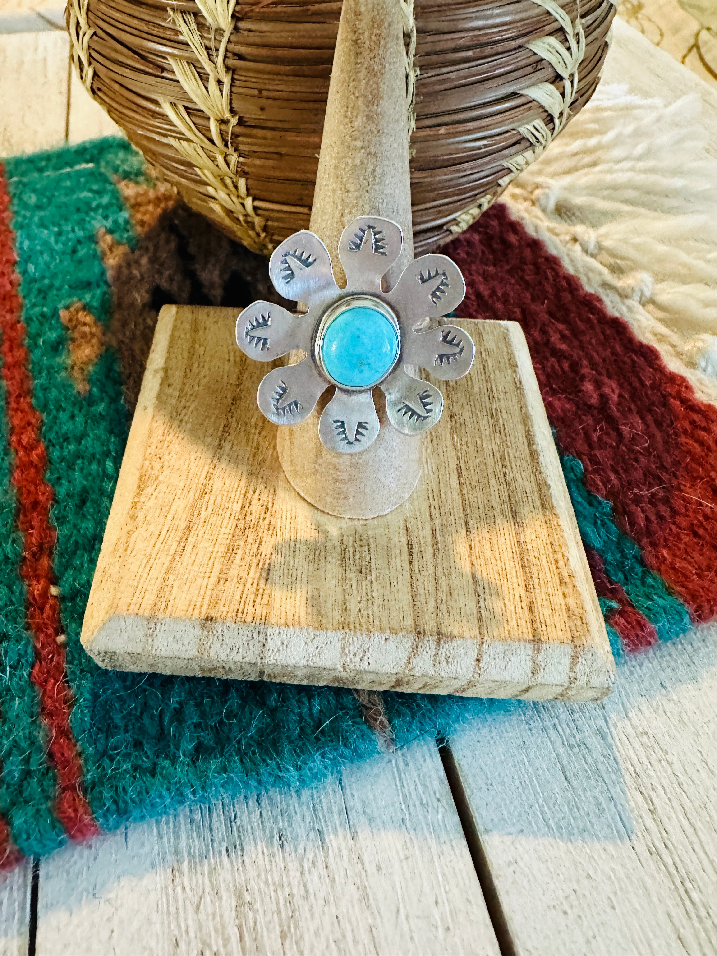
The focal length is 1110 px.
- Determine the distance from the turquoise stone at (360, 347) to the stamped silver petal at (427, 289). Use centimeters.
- ~1.3 centimeters
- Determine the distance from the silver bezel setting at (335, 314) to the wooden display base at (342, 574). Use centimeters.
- ~4.2 centimeters
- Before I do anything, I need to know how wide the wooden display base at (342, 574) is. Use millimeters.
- ~78 millimeters
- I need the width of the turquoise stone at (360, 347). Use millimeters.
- ~11 millimeters
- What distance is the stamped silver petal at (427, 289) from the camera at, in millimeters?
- ~163 millimeters
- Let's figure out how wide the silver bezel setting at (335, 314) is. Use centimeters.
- ~1.3 centimeters
